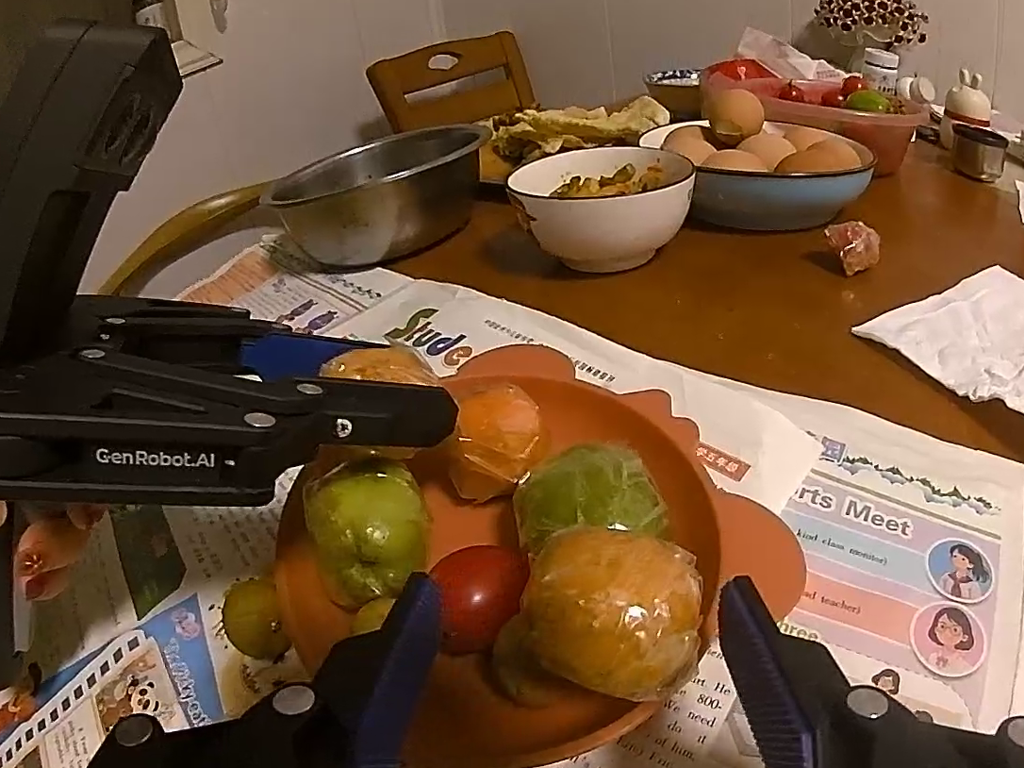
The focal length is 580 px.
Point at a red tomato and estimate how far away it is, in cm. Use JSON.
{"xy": [478, 581], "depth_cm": 15.3}
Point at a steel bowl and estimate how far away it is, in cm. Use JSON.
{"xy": [373, 202], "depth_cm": 34.5}
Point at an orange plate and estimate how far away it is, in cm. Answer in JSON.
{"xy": [468, 726], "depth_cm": 14.0}
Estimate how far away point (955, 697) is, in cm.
13.2
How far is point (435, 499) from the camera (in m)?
0.20
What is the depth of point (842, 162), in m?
0.35
